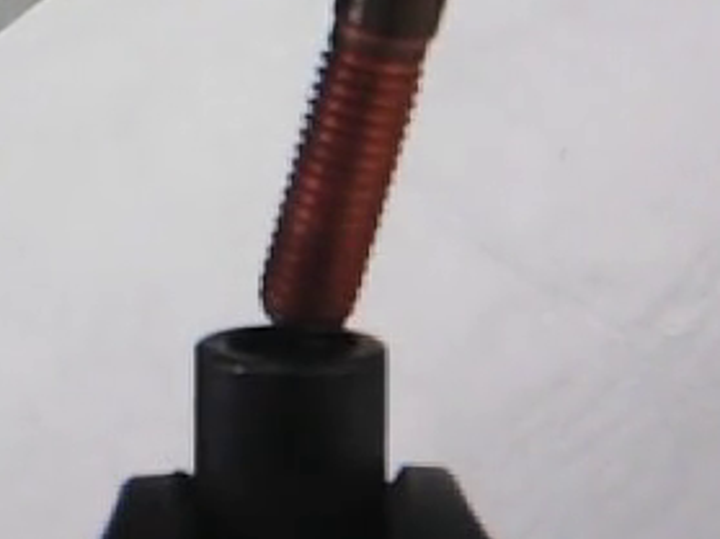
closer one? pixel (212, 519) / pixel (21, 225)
Pixel (212, 519)
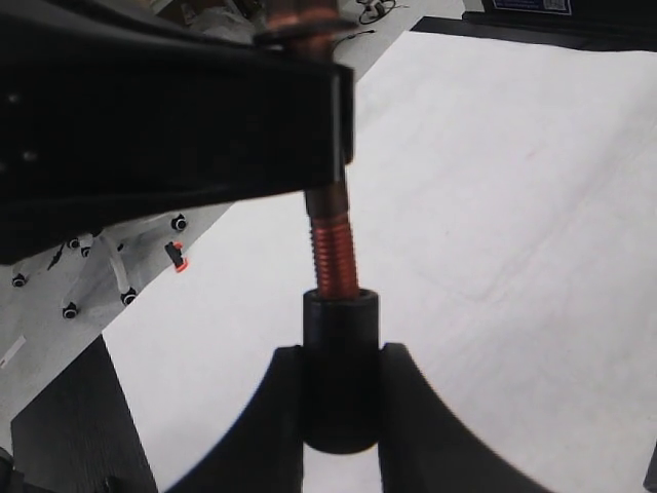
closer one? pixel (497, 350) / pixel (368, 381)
Pixel (368, 381)
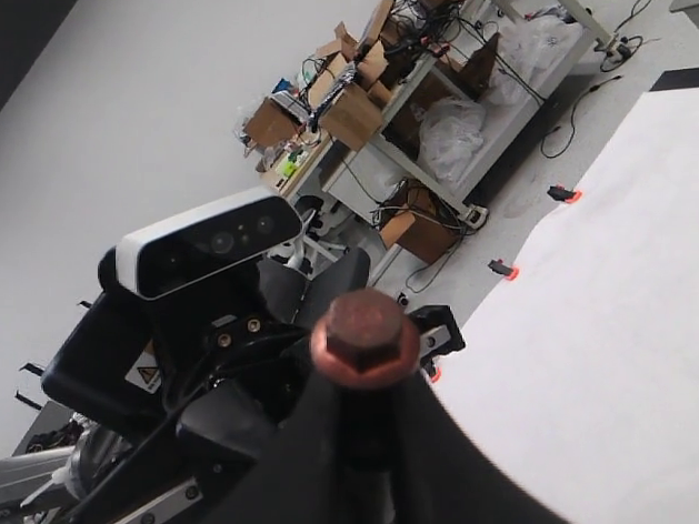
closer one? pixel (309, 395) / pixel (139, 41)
Pixel (309, 395)
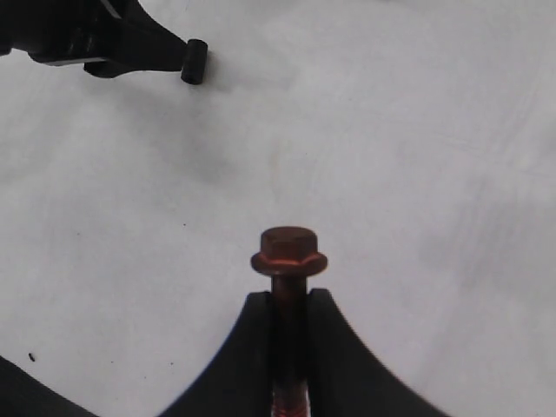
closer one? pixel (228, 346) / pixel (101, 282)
Pixel (228, 346)
